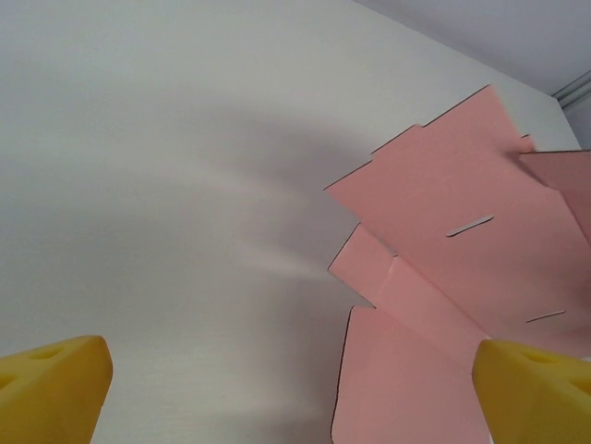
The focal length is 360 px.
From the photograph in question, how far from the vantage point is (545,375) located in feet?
0.232

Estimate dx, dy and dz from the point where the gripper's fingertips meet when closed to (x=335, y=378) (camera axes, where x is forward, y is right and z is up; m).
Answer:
(0.173, 0.030, -0.081)

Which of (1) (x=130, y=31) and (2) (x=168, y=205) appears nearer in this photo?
(2) (x=168, y=205)

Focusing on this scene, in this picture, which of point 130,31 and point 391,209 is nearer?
point 391,209

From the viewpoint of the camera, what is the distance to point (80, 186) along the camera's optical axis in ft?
0.786

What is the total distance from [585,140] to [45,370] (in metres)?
0.959

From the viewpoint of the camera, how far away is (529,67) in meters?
0.710

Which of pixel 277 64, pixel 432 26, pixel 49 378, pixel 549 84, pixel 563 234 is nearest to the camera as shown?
pixel 49 378

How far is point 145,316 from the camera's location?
0.225 m

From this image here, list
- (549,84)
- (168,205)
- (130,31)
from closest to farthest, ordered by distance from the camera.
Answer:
(168,205), (130,31), (549,84)

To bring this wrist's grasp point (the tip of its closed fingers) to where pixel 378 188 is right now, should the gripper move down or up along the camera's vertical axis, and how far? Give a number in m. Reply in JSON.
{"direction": "up", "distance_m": 0.054}

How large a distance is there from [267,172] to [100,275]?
0.155 meters

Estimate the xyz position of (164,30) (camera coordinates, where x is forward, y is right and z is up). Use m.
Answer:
(0.330, -0.117, 0.175)

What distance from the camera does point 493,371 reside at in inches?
3.39

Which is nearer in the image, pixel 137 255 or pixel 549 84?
pixel 137 255

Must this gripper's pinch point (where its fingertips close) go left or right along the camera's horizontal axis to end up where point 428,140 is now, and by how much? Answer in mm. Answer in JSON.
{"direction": "right", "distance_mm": 67}

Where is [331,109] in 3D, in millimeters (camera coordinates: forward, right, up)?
(395, 42, 123)

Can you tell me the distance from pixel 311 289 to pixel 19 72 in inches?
10.35

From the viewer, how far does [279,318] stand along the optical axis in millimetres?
266

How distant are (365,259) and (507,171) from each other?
0.096m

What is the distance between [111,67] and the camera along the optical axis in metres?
0.288

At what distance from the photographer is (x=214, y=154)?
0.300 metres

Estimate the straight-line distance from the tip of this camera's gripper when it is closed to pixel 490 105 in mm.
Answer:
145

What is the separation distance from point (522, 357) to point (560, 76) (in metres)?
0.894

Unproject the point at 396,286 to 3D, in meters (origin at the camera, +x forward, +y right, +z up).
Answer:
(0.253, 0.073, -0.045)

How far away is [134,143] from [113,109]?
0.107 feet

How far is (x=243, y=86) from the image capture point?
34.7 centimetres
